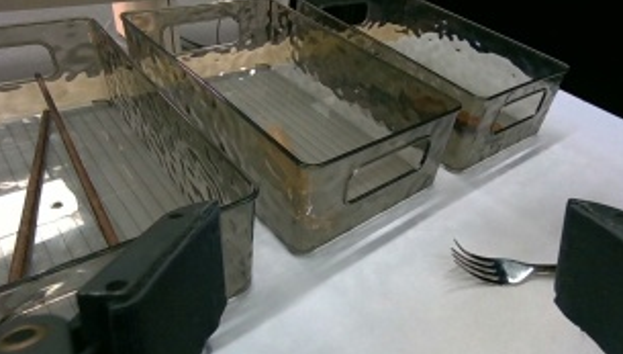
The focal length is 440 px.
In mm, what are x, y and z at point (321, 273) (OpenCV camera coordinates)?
(7, 63, 289)

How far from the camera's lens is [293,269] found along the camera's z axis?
29.0 centimetres

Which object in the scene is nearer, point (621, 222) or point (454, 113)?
point (621, 222)

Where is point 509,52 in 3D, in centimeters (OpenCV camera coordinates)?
(21.4, -13.5, 46.3)

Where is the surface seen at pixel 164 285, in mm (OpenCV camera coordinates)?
(-24, 18, 74)

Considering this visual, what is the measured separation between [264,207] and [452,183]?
6.73 inches

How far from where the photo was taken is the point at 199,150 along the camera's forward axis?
0.278m

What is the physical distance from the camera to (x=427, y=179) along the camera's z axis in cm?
35.8

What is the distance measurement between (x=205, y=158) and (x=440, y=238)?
0.578 ft

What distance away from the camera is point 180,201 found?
1.076 ft

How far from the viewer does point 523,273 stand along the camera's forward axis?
300 mm

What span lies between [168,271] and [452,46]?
51.5 cm

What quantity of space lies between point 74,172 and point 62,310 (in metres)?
0.176

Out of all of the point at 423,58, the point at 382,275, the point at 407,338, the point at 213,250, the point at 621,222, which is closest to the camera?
the point at 621,222

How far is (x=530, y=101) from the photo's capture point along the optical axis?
1.360ft

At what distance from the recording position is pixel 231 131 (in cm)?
30.5

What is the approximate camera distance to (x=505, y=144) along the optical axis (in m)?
0.419

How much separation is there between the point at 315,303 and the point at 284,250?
4.7 cm

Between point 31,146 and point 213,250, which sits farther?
point 31,146

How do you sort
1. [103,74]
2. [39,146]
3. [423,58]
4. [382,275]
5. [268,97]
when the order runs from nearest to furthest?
[382,275], [39,146], [103,74], [268,97], [423,58]

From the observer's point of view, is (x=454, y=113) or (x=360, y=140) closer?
(x=454, y=113)

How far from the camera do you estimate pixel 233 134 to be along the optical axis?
0.997 ft

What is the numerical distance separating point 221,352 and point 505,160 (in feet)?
1.023
